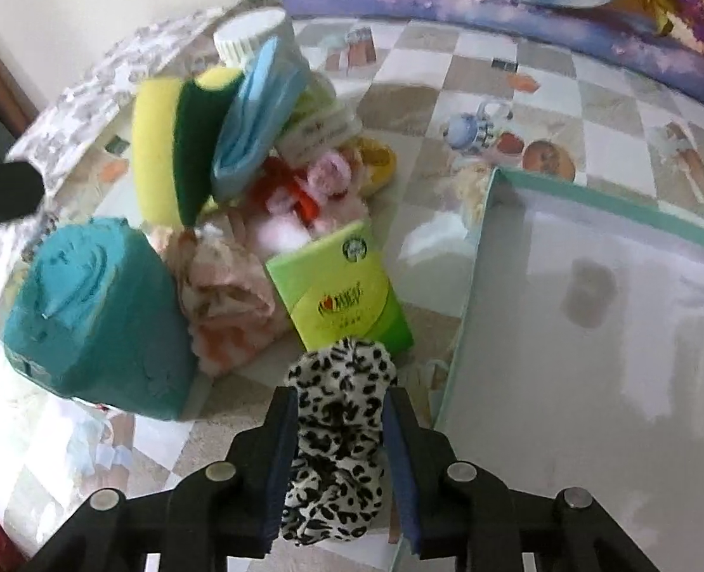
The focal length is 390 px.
Operator: Depth reading at the spot at pixel (x=325, y=361)?
A. 12.7 inches
B. 5.9 inches
Robot: B.
Operator: 6 inches: is the spot at pixel (x=496, y=1) farther than that from the camera?
A. No
B. Yes
Robot: B.
Operator: What's the z-distance of the spot at pixel (x=562, y=31) from the camera?
A. 5.5 inches
B. 12.1 inches
C. 8.1 inches
D. 18.1 inches
Robot: B.
Operator: Camera-to-spot at pixel (x=120, y=310) range?
A. 5.3 inches
B. 9.5 inches
Robot: A.
Operator: Estimate how far from the lens the spot at pixel (x=543, y=440) is.
A. 1.9 inches
B. 6.3 inches
C. 3.5 inches
D. 1.0 inches
Robot: B.
